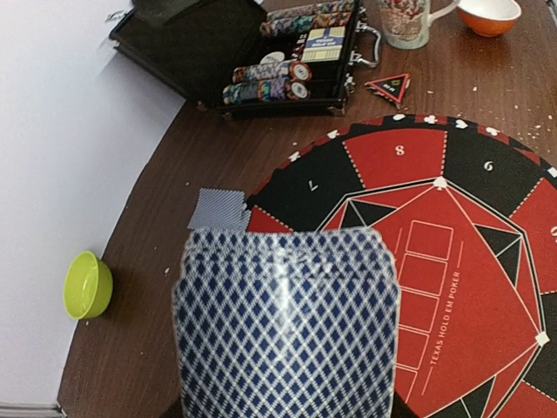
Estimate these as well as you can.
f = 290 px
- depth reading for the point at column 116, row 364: 14.0 inches
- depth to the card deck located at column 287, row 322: 2.3 inches
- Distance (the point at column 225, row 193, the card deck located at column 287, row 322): 13.4 inches
